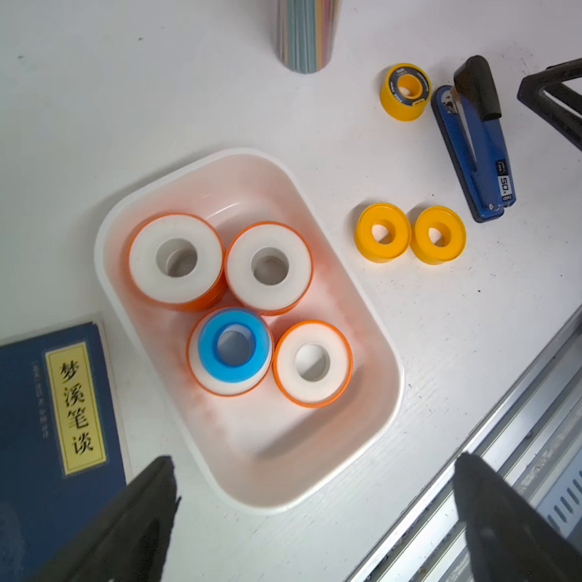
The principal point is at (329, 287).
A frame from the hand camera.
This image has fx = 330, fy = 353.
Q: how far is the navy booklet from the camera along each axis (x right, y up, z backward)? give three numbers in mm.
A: -233, -118, -252
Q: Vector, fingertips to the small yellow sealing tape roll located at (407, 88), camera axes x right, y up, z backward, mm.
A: 93, 266, -281
